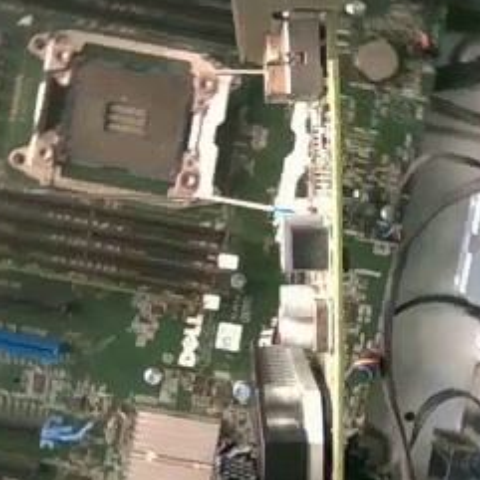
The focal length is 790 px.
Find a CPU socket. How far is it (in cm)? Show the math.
Location: (132, 112)
Endpoints: (38, 104), (216, 134)
Size in pixels = sqrt((216 - 38)**2 + (134 - 104)**2) = 181 px
Real size ~ 8.7 cm
Depth = focal length * real size / size in pixels = 790 * 8.7 / 181 = 38.0 cm
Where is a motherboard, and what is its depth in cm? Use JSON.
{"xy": [34, 188], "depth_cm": 37.8}
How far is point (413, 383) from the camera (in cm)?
40.2
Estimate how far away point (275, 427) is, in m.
0.14
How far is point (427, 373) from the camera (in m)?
0.40
